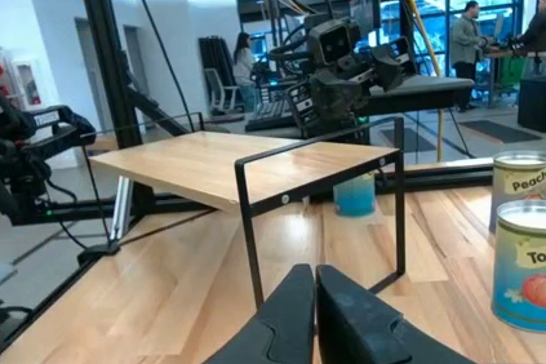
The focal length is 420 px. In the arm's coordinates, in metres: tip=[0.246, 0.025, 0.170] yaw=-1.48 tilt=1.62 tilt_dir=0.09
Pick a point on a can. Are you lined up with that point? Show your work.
Can: pixel (541, 225)
Going straight down, the gripper lands: below the image
Offset right in the image ≈ 0.198 m
Offset up in the image ≈ 0.224 m
Image right, in the arm's axes = (cos(yaw), sin(yaw)) = (cos(-1.48), sin(-1.48)) = (0.091, -0.996)
Image up, in the arm's axes = (-sin(yaw), cos(yaw)) = (0.996, 0.091)
Move = offset right × image right + offset up × image up = 0.198 × (0.091, -0.996) + 0.224 × (0.996, 0.091) = (0.241, -0.177) m
New position = tip + move = (0.246, 0.025) + (0.241, -0.177) = (0.487, -0.152) m
Length of the move = √(0.241² + (-0.177)²) = 0.299 m
Lined up (within 0.02 m)? 0.299 ≥ 0.02, so no
